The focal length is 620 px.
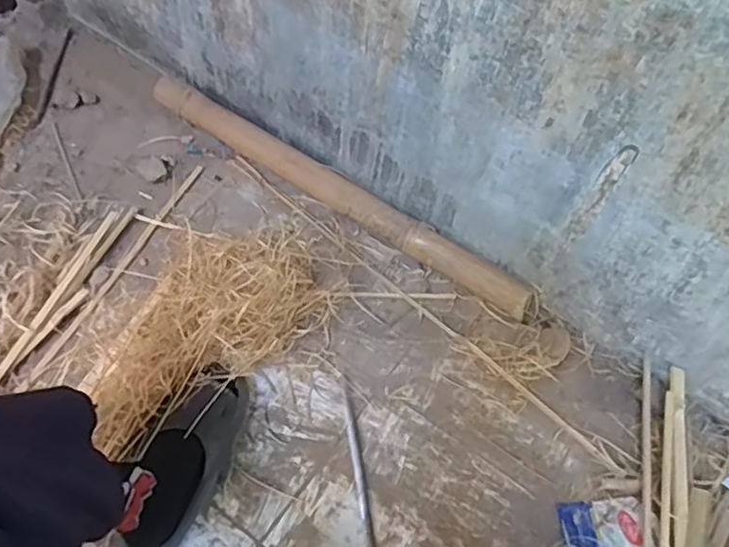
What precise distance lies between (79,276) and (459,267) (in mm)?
666

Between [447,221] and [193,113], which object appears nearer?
[447,221]

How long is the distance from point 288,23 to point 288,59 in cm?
7.4

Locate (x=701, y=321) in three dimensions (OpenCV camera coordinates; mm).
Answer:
(514, 73, 938)

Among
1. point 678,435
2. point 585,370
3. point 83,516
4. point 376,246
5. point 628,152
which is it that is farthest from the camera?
point 376,246

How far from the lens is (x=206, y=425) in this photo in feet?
2.919

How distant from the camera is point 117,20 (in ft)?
4.556

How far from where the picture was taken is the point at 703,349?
3.203ft

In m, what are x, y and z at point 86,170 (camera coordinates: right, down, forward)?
(-0.550, -0.204, 1.226)

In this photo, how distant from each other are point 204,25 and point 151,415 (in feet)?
2.450

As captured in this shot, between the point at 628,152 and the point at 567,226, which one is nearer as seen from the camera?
the point at 628,152

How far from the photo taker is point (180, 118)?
1.294 metres

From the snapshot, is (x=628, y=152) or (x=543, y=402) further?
(x=543, y=402)

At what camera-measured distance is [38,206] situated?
116.2 centimetres

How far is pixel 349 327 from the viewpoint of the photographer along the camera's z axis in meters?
1.076

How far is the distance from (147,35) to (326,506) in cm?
105.4

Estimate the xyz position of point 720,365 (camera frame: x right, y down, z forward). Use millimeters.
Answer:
(566, 146, 978)

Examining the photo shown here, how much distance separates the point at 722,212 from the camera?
0.786 metres

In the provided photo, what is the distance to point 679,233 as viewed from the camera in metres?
0.851

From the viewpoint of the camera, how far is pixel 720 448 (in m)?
1.005

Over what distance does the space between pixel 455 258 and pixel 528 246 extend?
133 mm

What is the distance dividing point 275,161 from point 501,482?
704 mm

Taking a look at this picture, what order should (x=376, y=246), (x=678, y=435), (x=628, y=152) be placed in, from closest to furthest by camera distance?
(x=628, y=152)
(x=678, y=435)
(x=376, y=246)
